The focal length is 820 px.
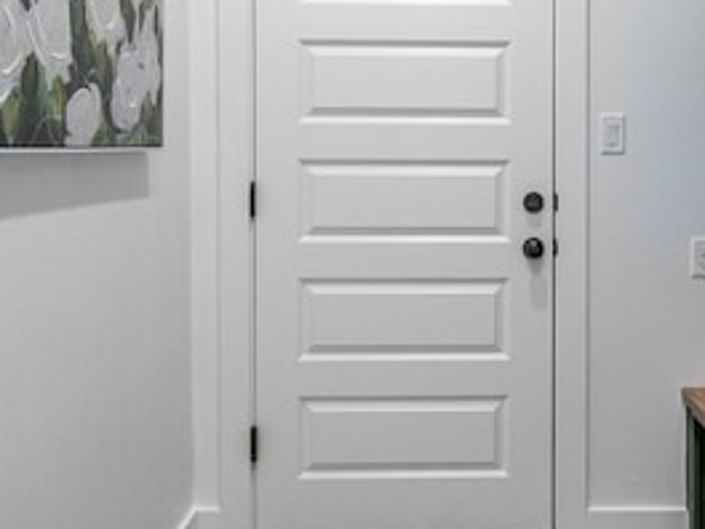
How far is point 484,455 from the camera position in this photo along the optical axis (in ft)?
8.92

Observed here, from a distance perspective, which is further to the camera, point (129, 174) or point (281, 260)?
point (281, 260)

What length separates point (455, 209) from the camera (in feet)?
8.58

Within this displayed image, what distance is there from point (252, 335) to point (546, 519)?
112cm

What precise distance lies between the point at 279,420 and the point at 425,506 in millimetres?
547

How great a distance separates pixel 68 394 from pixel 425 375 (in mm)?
1168

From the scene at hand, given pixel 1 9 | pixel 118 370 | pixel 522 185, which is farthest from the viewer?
pixel 522 185

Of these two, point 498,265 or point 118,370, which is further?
point 498,265

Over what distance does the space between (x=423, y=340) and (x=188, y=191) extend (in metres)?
0.88

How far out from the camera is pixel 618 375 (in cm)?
263

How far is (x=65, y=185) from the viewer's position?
185cm

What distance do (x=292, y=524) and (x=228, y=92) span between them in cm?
140

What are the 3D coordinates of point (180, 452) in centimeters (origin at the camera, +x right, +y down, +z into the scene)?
(-51, 56, 269)

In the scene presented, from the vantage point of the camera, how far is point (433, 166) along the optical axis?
261 centimetres

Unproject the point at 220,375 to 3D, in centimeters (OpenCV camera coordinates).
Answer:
(-41, 34, 278)

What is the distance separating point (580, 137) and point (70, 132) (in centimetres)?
151

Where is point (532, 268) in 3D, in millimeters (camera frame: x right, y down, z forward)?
(584, 9, 2616)

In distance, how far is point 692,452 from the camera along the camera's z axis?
2566 mm

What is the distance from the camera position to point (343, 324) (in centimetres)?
271

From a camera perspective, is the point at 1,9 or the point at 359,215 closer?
the point at 1,9

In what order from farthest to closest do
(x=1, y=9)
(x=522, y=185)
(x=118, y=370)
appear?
(x=522, y=185) > (x=118, y=370) > (x=1, y=9)

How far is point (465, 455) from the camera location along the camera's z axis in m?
2.72

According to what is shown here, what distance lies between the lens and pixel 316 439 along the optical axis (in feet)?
9.08
